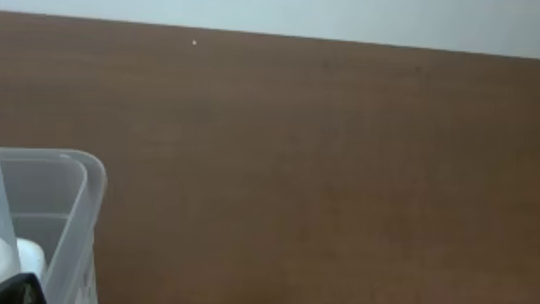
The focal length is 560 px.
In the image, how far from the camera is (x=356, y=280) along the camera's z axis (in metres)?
0.323

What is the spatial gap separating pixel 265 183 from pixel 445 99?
0.700 ft

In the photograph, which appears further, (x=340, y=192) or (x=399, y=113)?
(x=399, y=113)

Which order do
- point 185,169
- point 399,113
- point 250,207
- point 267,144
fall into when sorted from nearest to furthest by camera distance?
1. point 250,207
2. point 185,169
3. point 267,144
4. point 399,113

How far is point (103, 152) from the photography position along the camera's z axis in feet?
1.372

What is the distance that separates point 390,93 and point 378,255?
21.5 cm

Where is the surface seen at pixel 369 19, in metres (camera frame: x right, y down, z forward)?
(0.111, -0.147, 0.598)

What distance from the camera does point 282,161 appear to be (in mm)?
418

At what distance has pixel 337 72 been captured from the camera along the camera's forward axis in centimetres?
54.3

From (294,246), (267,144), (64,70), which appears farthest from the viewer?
(64,70)

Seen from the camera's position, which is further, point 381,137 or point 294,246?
point 381,137

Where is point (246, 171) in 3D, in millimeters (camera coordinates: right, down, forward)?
(-16, 13, 406)

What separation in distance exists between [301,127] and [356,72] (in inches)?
4.73

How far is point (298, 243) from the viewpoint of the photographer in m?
0.346

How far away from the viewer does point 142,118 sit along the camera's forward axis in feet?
1.504

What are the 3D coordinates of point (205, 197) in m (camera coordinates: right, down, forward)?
(-0.042, 0.030, 0.381)

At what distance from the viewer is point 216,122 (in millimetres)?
460

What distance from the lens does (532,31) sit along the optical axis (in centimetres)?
58.2

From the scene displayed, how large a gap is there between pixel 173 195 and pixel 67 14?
0.357m

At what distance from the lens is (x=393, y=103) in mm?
498

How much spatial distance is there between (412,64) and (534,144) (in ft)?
0.540

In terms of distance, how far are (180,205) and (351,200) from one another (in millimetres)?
114

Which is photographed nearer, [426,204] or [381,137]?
[426,204]
